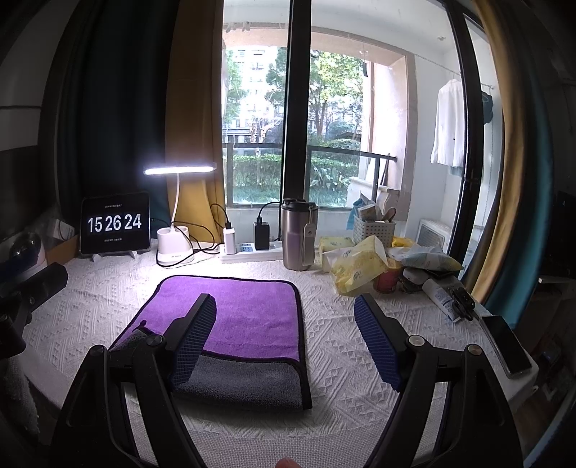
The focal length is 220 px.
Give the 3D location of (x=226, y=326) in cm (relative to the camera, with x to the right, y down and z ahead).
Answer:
(-9.6, 14.9, 33.4)

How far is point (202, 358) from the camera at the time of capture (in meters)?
0.26

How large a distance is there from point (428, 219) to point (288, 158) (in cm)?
226.6

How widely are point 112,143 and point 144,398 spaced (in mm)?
735

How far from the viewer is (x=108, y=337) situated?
10.06 inches

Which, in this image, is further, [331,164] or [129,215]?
[331,164]

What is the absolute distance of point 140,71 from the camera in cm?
39.5

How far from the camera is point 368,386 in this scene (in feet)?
0.74

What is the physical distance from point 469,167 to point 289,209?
889 millimetres

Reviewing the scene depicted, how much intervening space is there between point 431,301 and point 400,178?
2.07 meters

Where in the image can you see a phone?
[508,346]

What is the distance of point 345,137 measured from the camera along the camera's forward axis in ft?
7.24

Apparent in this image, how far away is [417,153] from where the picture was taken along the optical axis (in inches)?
76.68

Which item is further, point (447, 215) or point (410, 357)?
point (447, 215)

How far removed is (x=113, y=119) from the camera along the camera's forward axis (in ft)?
1.48

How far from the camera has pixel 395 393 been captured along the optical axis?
0.21 meters

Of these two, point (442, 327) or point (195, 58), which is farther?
point (195, 58)

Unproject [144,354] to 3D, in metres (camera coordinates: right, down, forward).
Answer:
(-0.052, 0.044, 0.062)
